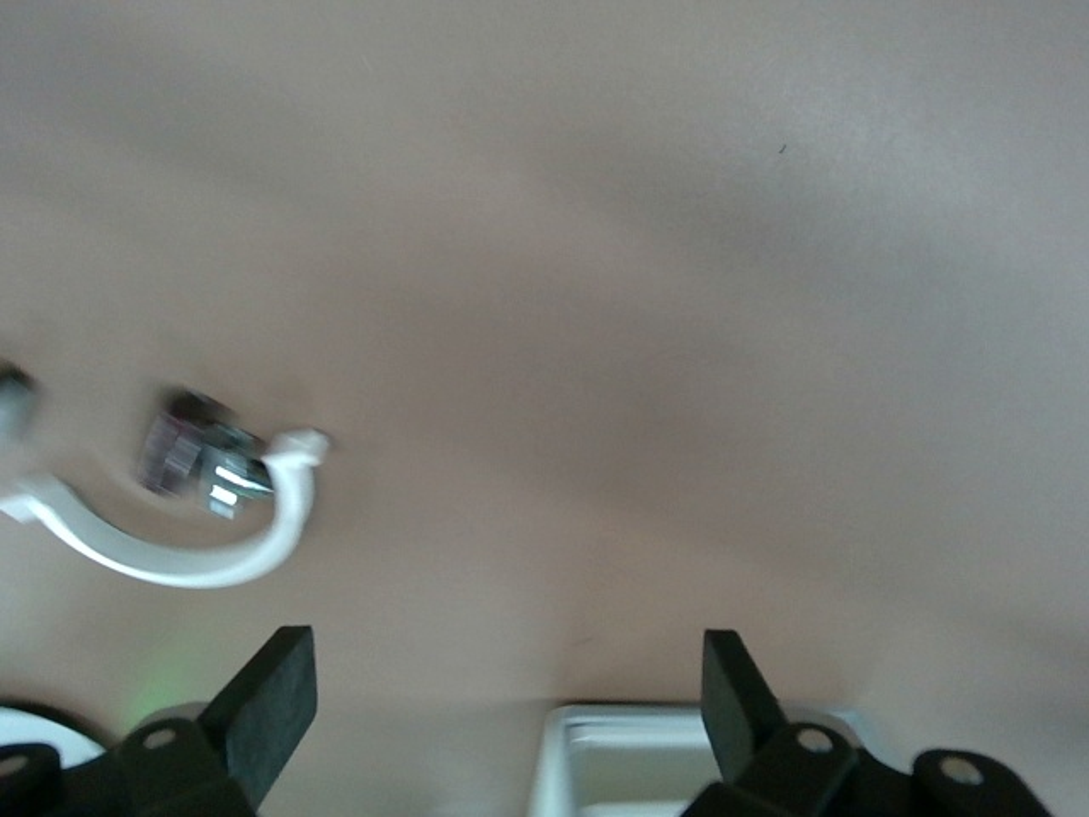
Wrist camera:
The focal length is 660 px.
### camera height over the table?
34.6 centimeters

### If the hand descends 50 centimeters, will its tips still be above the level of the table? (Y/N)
N

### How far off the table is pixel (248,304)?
0.0 centimeters

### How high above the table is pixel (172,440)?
2.4 centimeters

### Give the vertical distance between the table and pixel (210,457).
1.7 centimeters

